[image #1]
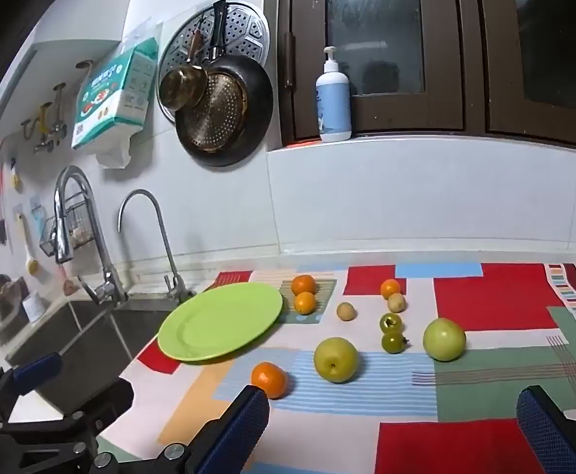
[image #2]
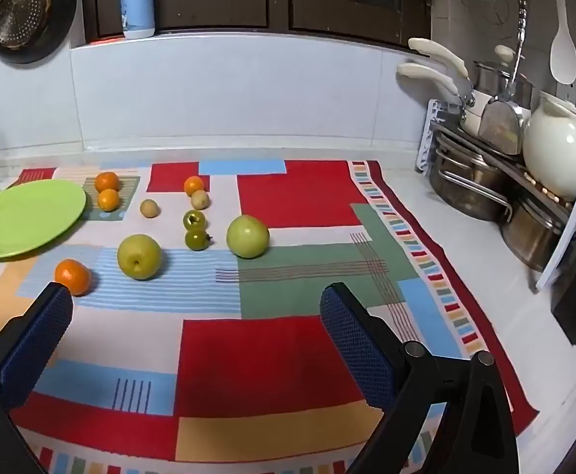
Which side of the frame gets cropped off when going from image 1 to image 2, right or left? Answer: Left
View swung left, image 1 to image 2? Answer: No
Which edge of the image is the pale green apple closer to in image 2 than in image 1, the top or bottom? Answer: Top
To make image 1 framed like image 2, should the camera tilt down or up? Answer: Down
